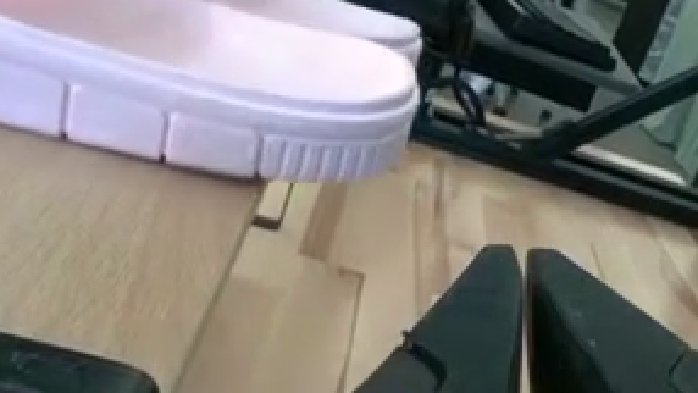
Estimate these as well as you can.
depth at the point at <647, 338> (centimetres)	7
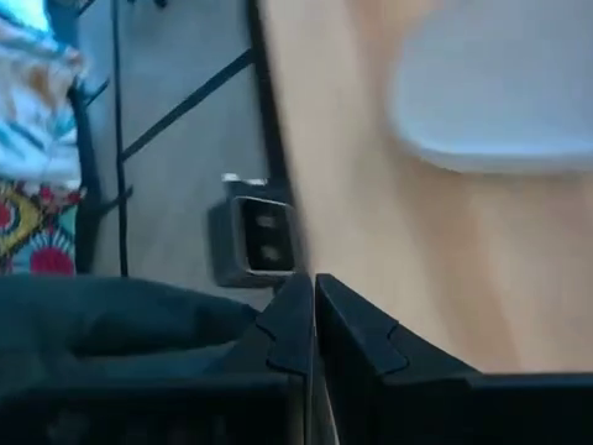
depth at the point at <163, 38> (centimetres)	200
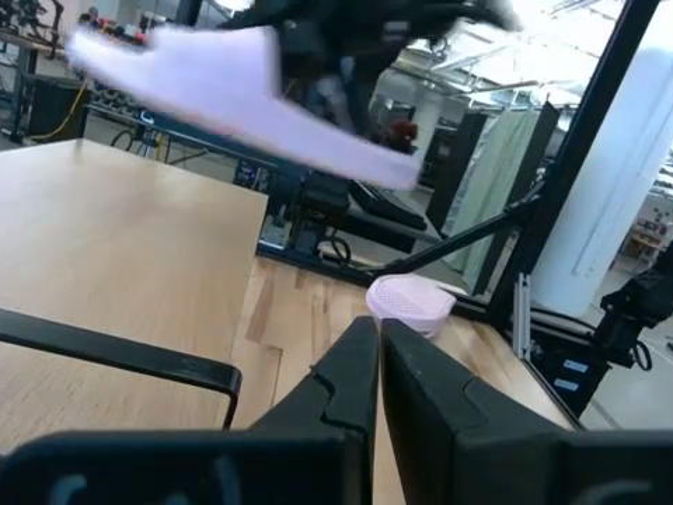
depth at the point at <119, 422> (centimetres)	30
